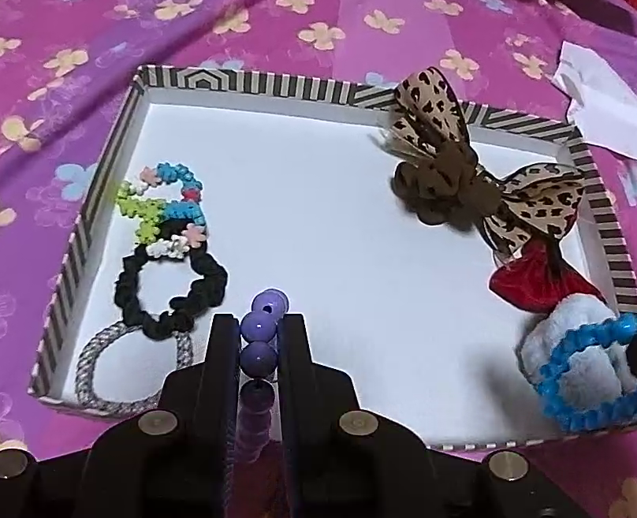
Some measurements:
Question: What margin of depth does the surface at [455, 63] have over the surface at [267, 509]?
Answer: 7.7 in

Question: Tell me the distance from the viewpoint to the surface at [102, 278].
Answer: 10.0 in

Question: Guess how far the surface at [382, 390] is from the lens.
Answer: 9.9 in

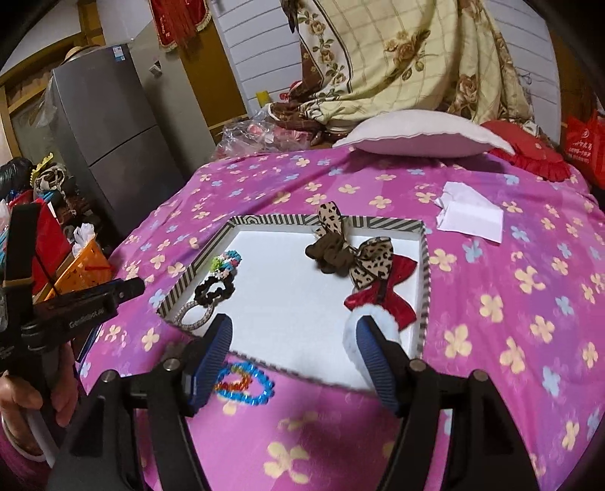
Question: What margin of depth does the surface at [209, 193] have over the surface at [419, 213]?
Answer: 12.4 in

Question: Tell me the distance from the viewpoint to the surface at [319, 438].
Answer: 6.4 in

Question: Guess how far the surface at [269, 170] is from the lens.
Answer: 25.6 in

